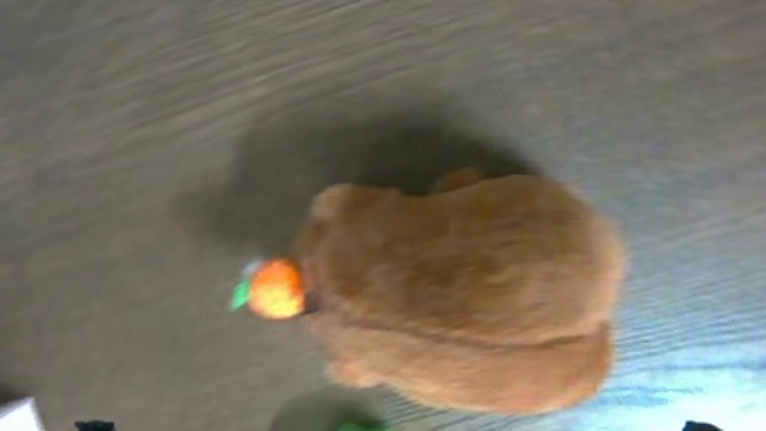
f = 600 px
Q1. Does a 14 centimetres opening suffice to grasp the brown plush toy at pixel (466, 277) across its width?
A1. Yes

